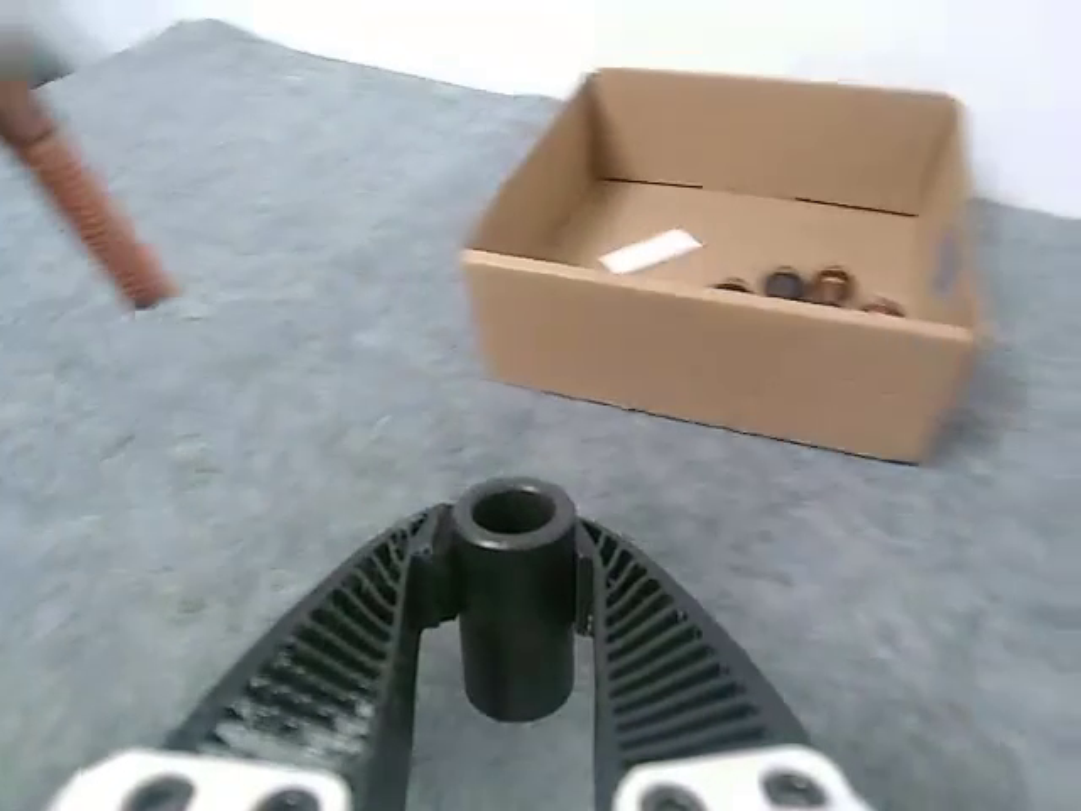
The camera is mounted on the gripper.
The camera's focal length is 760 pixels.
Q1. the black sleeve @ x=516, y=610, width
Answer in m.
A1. Around 0.022 m across.

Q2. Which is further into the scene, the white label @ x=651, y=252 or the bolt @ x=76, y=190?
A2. The white label sits farther back.

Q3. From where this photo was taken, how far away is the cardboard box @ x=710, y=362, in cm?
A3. About 29.6 cm.

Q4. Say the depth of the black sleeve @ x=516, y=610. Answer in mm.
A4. About 123 mm from the camera.

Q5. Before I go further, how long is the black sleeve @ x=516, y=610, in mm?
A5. Somewhere around 43 mm.

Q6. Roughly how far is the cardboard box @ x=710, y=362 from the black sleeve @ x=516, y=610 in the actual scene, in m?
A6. They're about 0.192 m apart.

